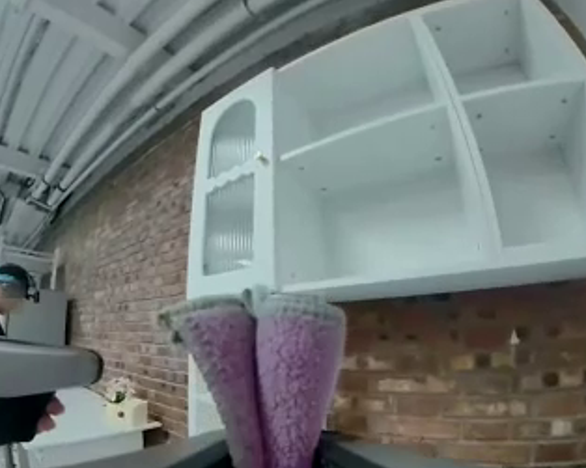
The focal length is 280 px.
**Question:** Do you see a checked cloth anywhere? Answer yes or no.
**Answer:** No

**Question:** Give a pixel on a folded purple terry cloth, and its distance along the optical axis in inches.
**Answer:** (269, 416), 2.9 inches

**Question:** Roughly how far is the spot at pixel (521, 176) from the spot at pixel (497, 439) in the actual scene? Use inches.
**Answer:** Roughly 26.1 inches

